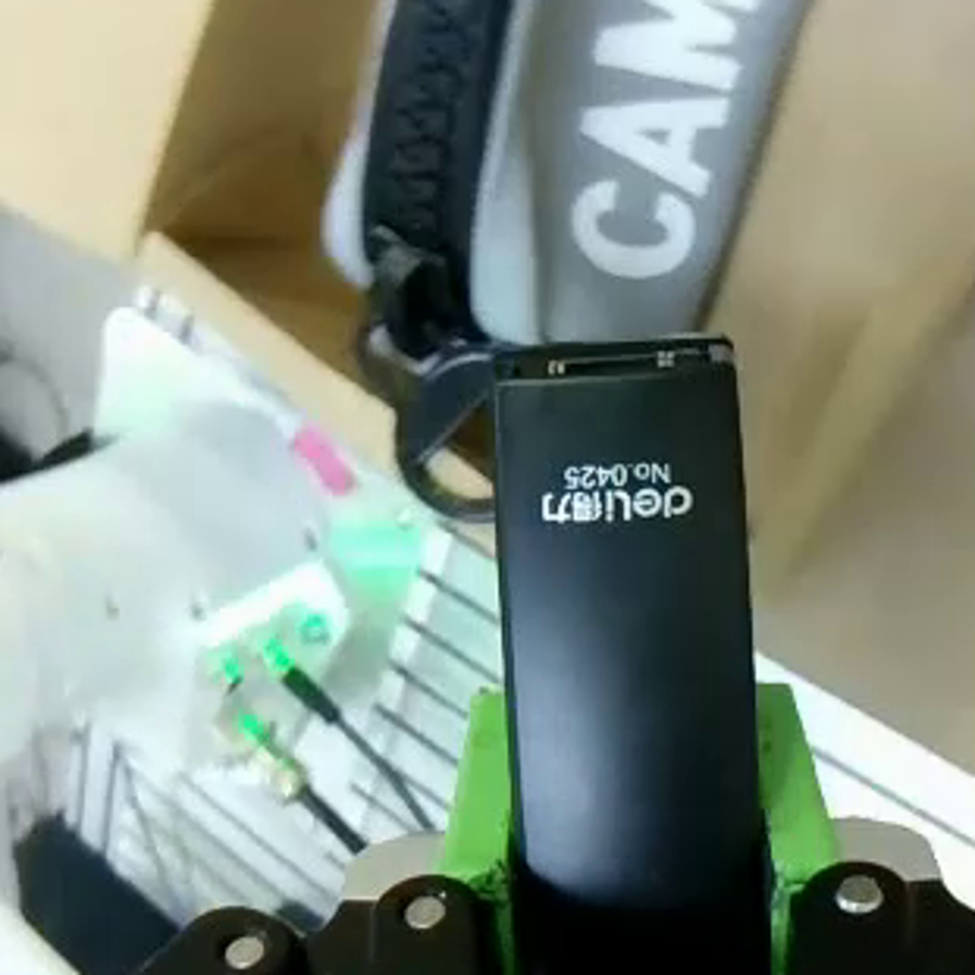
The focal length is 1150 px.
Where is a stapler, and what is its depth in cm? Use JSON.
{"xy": [628, 741], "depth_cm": 11.6}
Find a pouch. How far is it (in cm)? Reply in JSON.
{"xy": [694, 23], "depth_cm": 25.7}
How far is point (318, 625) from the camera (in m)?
0.572
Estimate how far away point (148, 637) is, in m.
0.502
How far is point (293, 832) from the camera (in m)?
0.652
